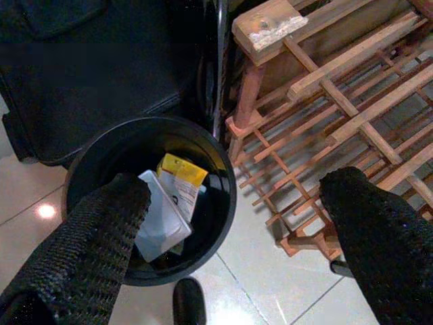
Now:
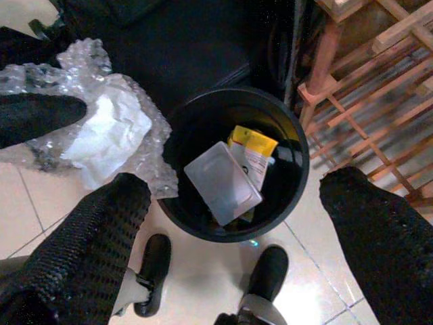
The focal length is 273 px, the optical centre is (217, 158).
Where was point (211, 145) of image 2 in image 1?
[139, 174]
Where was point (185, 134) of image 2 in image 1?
[108, 162]
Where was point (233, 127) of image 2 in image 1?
[163, 155]
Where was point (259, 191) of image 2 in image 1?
[188, 223]
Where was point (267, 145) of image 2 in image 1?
[197, 174]
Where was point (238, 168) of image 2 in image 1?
[167, 199]
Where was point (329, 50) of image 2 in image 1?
[252, 89]
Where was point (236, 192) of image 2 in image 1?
[165, 225]
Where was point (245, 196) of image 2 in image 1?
[174, 228]
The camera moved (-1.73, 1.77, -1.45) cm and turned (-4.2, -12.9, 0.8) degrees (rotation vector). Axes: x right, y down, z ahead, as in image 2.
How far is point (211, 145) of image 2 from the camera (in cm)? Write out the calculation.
In image 1: (139, 174)
Lens distortion: small
With the camera's turn undone = (139, 174) rotated by (4.2, 12.9, -0.8) degrees = (203, 154)
Disparity in y = 154 - 145 = 9 px, too small to triangulate
Depth by eye: about 55.9 cm
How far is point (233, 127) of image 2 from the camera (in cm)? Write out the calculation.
In image 1: (163, 155)
Lens distortion: small
With the camera's turn undone = (163, 155) rotated by (4.2, 12.9, -0.8) degrees = (225, 135)
Disparity in x = 225 - 233 = -8 px, too small to triangulate
Depth by eye: about 54.7 cm
